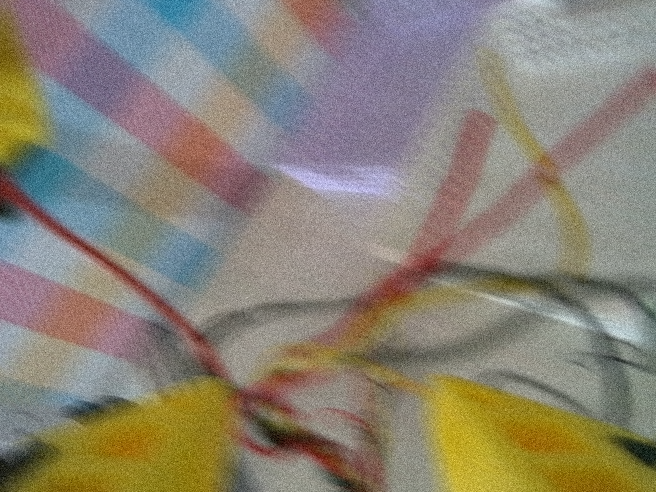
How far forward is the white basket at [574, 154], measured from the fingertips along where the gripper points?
296 mm
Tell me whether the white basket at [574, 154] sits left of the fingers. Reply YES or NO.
NO
